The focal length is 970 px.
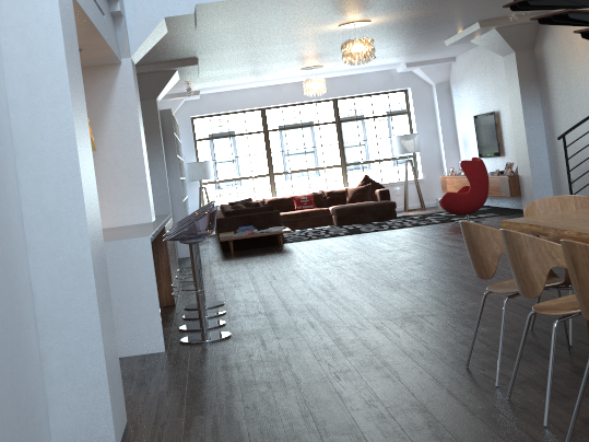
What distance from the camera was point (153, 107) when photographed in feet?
48.6

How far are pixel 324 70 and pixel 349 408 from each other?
47.1 ft

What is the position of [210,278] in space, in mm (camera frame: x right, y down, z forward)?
(-1039, 705, 11934)

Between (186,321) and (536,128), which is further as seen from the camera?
(536,128)

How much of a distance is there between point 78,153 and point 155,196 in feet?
34.2

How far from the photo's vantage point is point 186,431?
4.85m

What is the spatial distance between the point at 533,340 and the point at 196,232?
102 inches

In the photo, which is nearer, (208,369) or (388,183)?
(208,369)

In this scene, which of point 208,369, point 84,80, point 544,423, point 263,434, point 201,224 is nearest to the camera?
point 544,423

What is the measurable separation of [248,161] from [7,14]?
16.4 metres

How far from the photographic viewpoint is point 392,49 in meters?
16.7

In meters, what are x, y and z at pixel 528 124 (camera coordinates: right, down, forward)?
(3.60, -1.51, 15.36)

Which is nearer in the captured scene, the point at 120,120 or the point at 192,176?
the point at 120,120

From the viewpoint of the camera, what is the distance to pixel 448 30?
14991 mm

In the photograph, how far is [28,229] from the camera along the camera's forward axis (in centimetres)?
452

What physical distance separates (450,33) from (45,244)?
1194cm

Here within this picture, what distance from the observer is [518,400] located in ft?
15.6

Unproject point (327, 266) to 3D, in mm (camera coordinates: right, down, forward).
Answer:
(383, 537, 11684)

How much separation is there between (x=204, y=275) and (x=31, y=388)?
322 inches

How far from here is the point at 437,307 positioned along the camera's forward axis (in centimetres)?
772

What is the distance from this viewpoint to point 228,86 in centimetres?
1947

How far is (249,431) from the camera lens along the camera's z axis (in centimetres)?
473

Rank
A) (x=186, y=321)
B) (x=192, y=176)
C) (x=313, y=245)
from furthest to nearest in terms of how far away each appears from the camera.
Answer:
(x=192, y=176), (x=313, y=245), (x=186, y=321)
